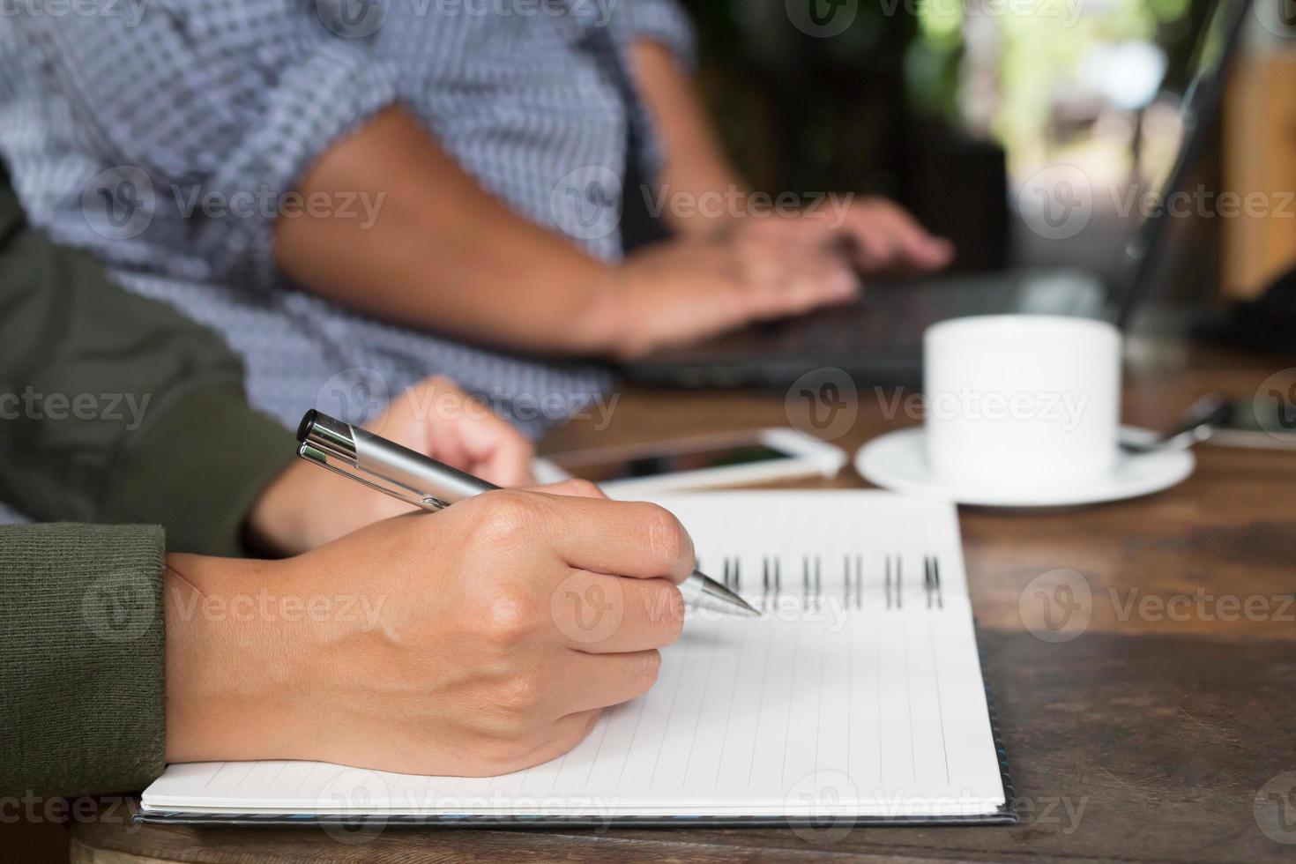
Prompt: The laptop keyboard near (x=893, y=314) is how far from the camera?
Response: I'd say 90.3 cm.

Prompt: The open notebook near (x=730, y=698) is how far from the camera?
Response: I'd say 52.0 cm.

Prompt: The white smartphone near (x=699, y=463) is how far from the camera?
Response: I'd say 72.7 cm.

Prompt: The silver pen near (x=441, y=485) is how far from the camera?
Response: I'd say 53.0 cm.

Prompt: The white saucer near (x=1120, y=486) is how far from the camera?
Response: I'd say 65.9 cm.

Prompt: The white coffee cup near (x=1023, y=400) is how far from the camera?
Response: I'd say 66.2 cm.

